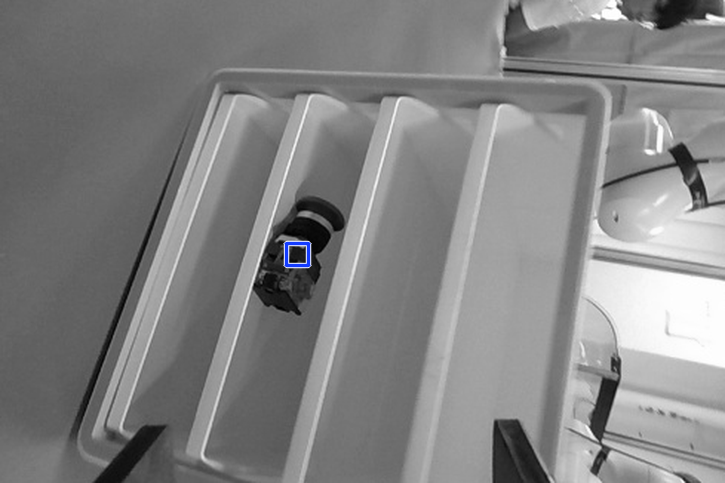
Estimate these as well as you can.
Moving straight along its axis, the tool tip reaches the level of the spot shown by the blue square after 9 in.
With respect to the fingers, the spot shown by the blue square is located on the left.
